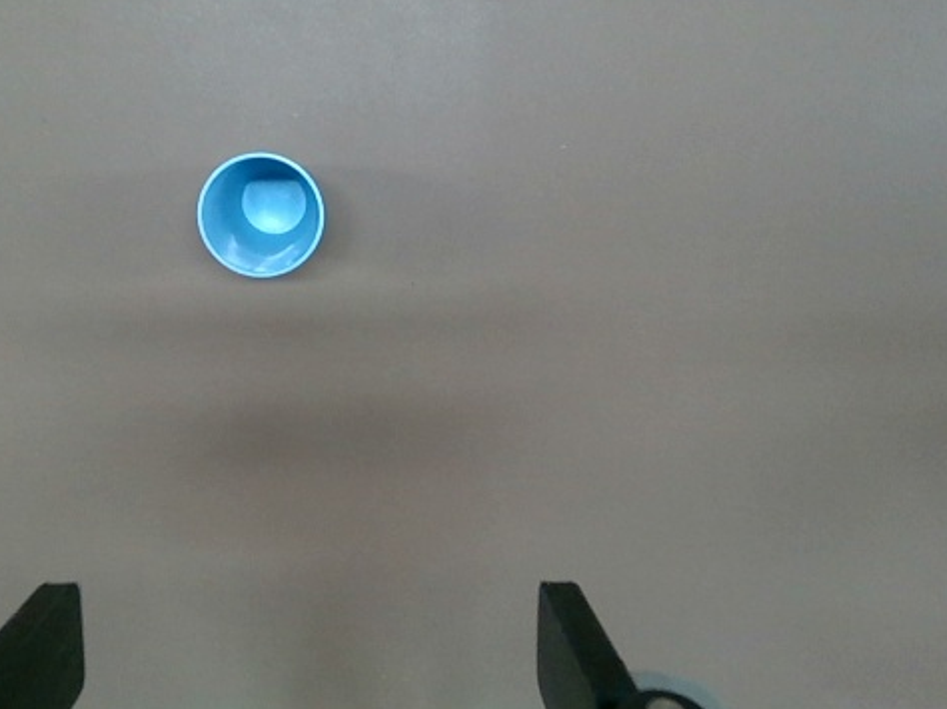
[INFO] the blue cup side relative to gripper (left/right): Left
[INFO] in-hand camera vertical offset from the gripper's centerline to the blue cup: Up by 9.8cm
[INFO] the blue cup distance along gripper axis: 42.7cm
